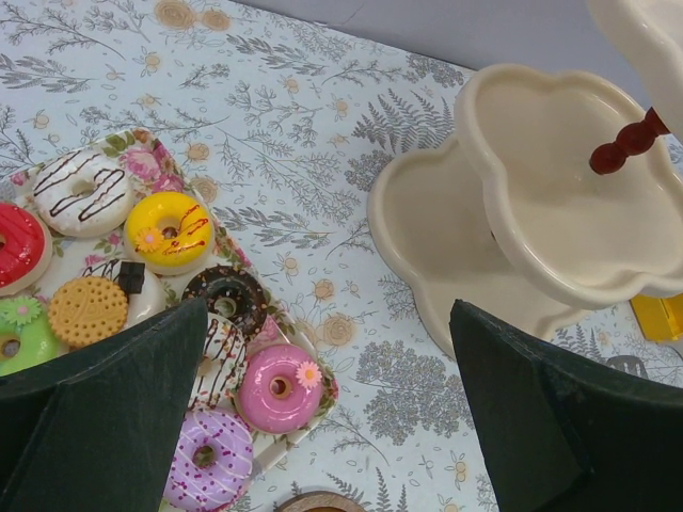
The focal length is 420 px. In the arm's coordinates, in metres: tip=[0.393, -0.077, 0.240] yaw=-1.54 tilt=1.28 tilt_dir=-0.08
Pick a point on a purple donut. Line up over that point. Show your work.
Purple donut: at (215, 450)
Going straight down, the gripper lands at: (250, 371)
Error right in the picture ≈ -0.020 m
Error up in the picture ≈ -0.054 m
Picture right, in the arm's axes = (cos(yaw), sin(yaw)) = (cos(-1.54), sin(-1.54)) = (0.031, -1.000)
Picture up, in the arm's axes = (-sin(yaw), cos(yaw)) = (1.000, 0.031)
Move = error right × picture right + error up × picture up = -0.020 × (0.031, -1.000) + (-0.054) × (1.000, 0.031) = (-0.055, 0.018) m
New position = tip + move = (0.393, -0.077) + (-0.055, 0.018) = (0.338, -0.059) m
Length of the move = √((-0.055)² + 0.018²) = 0.058 m
Lined up to begin with (within 0.02 m)? 0.058 ≥ 0.02, so no
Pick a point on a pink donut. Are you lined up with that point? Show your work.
Pink donut: at (273, 402)
Going straight down, the gripper lands at: (250, 371)
Error right in the picture ≈ 0.019 m
Error up in the picture ≈ -0.022 m
Picture right, in the arm's axes = (cos(yaw), sin(yaw)) = (cos(-1.54), sin(-1.54)) = (0.031, -1.000)
Picture up, in the arm's axes = (-sin(yaw), cos(yaw)) = (1.000, 0.031)
Move = error right × picture right + error up × picture up = 0.019 × (0.031, -1.000) + (-0.022) × (1.000, 0.031) = (-0.021, -0.020) m
New position = tip + move = (0.393, -0.077) + (-0.021, -0.020) = (0.372, -0.097) m
Length of the move = √((-0.021)² + (-0.020)²) = 0.029 m
Lined up (within 0.02 m)? 0.029 ≥ 0.02, so no
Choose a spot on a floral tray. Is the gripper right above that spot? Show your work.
Floral tray: at (141, 154)
Going straight down, the gripper lands at: (250, 371)
Error right in the picture ≈ -0.106 m
Error up in the picture ≈ 0.184 m
Picture right, in the arm's axes = (cos(yaw), sin(yaw)) = (cos(-1.54), sin(-1.54)) = (0.031, -1.000)
Picture up, in the arm's axes = (-sin(yaw), cos(yaw)) = (1.000, 0.031)
Move = error right × picture right + error up × picture up = -0.106 × (0.031, -1.000) + 0.184 × (1.000, 0.031) = (0.181, 0.112) m
New position = tip + move = (0.393, -0.077) + (0.181, 0.112) = (0.574, 0.035) m
Length of the move = √(0.181² + 0.112²) = 0.213 m
Lined up (within 0.02 m)? 0.213 ≥ 0.02, so no
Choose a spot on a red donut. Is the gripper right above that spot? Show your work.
Red donut: at (25, 235)
Going straight down, the gripper lands at: (250, 371)
Error right in the picture ≈ -0.164 m
Error up in the picture ≈ 0.085 m
Picture right, in the arm's axes = (cos(yaw), sin(yaw)) = (cos(-1.54), sin(-1.54)) = (0.031, -1.000)
Picture up, in the arm's axes = (-sin(yaw), cos(yaw)) = (1.000, 0.031)
Move = error right × picture right + error up × picture up = -0.164 × (0.031, -1.000) + 0.085 × (1.000, 0.031) = (0.080, 0.167) m
New position = tip + move = (0.393, -0.077) + (0.080, 0.167) = (0.473, 0.090) m
Length of the move = √(0.080² + 0.167²) = 0.185 m
Lined up (within 0.02 m)? 0.185 ≥ 0.02, so no
